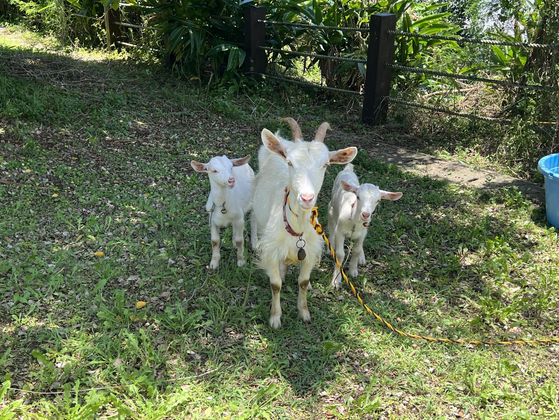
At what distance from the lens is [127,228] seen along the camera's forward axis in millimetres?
4555

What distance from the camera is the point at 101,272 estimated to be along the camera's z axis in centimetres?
386

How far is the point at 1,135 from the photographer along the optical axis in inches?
228

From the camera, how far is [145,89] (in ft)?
25.9

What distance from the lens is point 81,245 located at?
424 centimetres

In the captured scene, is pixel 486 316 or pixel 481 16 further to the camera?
pixel 481 16

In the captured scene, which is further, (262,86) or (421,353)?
(262,86)

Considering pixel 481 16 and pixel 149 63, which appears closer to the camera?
pixel 481 16

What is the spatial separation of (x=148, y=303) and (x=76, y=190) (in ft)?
7.12

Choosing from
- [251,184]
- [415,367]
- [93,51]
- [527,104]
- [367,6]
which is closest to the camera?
[415,367]

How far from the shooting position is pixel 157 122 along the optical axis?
702cm

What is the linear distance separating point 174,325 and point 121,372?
55 cm

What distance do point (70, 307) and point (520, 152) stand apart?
18.0ft

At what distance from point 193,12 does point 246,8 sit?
97cm

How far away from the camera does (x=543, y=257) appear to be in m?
4.23

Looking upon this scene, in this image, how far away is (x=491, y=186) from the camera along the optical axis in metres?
5.47

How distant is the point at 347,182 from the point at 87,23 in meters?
8.80

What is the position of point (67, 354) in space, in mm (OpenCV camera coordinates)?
(-1391, 946, 3057)

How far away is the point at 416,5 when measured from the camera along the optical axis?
8516mm

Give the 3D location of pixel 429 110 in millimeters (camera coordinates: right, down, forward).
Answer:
(2230, -1487, 6941)

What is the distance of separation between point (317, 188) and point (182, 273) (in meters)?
1.66

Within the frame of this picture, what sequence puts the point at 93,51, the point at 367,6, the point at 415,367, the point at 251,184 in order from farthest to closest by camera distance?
the point at 93,51 → the point at 367,6 → the point at 251,184 → the point at 415,367

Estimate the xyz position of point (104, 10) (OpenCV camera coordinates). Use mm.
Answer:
(-3628, -4130, 9672)
